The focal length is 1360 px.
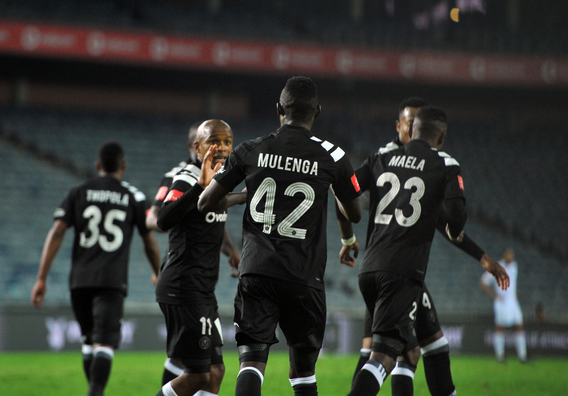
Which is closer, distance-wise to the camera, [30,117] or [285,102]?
[285,102]

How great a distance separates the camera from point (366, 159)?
9.90 metres

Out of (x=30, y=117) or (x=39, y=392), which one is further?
(x=30, y=117)

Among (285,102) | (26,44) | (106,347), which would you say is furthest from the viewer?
(26,44)

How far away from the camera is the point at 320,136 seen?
45.3m

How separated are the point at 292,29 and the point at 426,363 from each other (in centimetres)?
3799

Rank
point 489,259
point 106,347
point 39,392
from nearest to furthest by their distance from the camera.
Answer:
point 489,259 → point 106,347 → point 39,392

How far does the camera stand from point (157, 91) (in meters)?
45.9

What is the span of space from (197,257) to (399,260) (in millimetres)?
1355

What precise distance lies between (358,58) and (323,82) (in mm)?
3233

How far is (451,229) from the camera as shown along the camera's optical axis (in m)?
9.30

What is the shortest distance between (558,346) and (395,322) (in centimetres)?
1962

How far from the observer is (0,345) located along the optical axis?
2386 cm

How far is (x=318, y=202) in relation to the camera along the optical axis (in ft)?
25.0

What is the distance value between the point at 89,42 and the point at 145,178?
15.9 ft

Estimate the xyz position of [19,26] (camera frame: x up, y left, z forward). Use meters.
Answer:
(4.84, 7.48, 38.56)

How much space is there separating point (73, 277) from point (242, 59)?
1203 inches

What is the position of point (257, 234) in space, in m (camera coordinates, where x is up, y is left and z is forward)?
(-0.20, 0.15, 7.61)

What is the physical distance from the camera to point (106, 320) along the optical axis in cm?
1148

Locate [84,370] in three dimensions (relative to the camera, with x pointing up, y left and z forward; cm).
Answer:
(-149, 172, 1180)

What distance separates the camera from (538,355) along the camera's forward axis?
27453mm

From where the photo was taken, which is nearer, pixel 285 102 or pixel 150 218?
pixel 285 102

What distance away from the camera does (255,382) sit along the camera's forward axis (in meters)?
7.29
